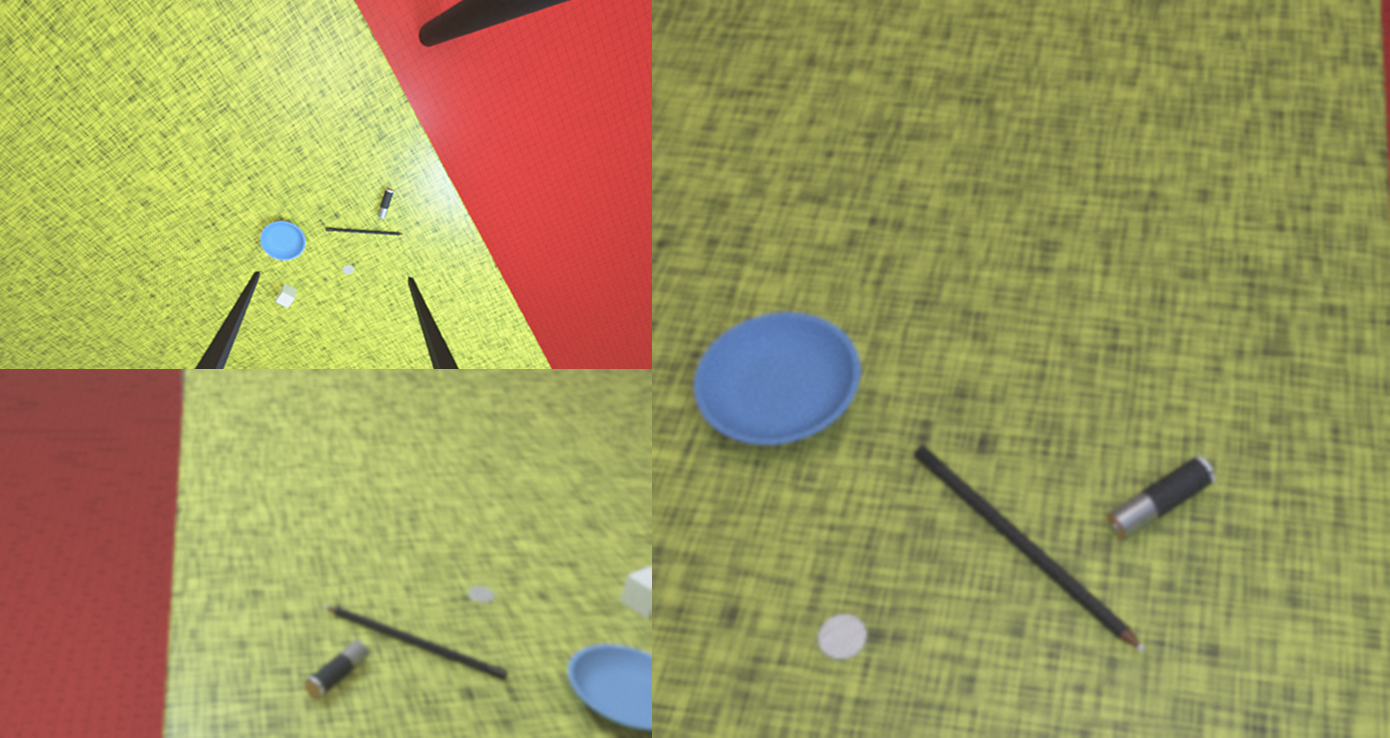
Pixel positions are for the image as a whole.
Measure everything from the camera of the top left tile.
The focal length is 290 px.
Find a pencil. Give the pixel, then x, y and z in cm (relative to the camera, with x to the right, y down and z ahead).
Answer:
[363, 231], at (6.6, 8.1, 48.8)

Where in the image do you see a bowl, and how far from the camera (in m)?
(282,241), 0.506 m

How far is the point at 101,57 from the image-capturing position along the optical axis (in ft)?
1.392

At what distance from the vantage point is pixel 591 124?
1.232 m

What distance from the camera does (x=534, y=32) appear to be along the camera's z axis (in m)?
1.128

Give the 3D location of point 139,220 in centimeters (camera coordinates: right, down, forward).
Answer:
(-31.3, 6.1, 51.2)

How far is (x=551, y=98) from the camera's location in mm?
1207

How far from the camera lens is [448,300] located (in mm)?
537

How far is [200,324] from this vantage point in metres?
0.589

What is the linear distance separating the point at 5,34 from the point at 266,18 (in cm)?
35.3

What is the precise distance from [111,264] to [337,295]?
0.415 m

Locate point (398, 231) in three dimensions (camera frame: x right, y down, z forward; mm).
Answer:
(126, 81, 488)

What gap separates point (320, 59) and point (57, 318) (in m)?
0.709

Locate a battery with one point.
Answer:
(386, 203)

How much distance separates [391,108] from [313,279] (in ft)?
1.083

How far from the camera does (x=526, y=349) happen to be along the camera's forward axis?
570mm

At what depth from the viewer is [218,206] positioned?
495 mm

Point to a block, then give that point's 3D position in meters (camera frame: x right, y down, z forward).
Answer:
(286, 296), at (-0.068, 0.199, 0.521)

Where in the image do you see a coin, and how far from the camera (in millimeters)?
(348, 269), 522 millimeters
